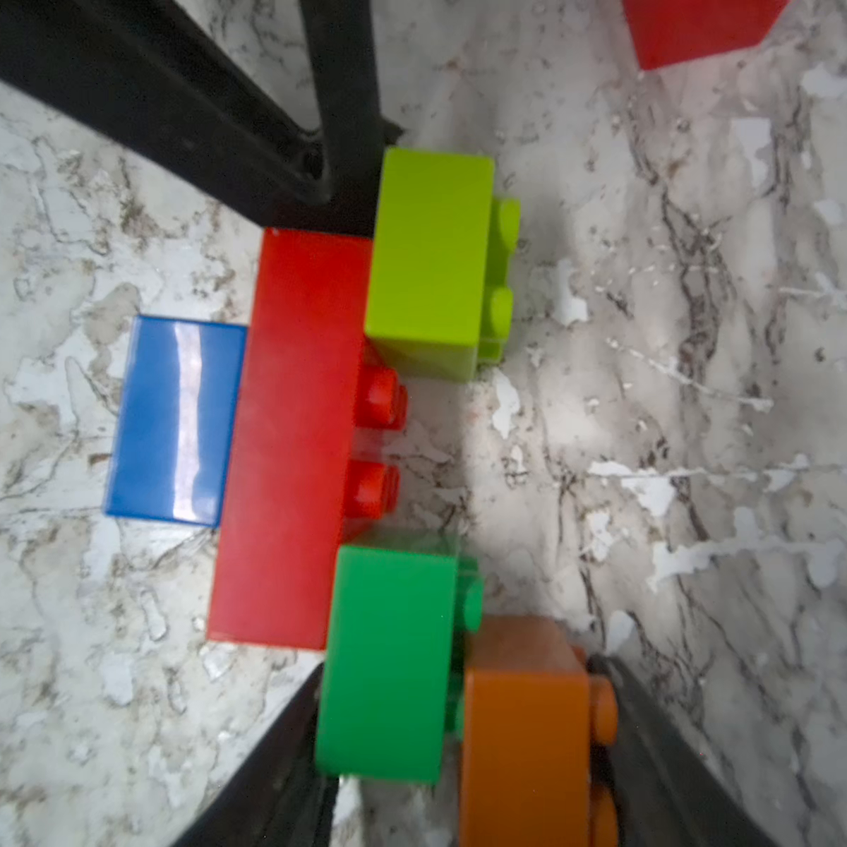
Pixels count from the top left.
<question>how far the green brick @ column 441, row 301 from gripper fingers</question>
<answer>about 7.1 cm</answer>
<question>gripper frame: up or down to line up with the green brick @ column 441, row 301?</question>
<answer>up</answer>
